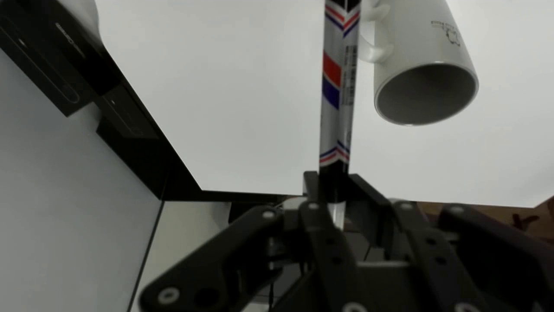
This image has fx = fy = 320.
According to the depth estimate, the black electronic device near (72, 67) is 23 in from the camera.
